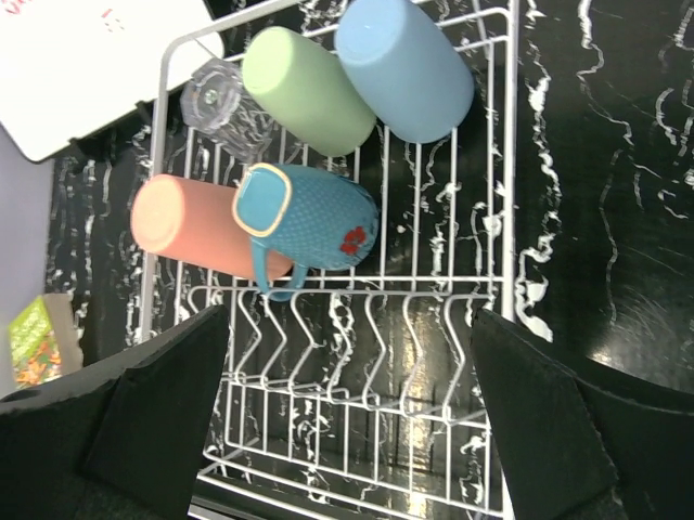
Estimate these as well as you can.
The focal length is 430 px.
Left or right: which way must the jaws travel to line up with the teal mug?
left
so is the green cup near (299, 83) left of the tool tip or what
Yes
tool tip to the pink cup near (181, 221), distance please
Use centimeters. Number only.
20.0
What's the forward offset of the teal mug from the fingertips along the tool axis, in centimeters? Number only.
13.8
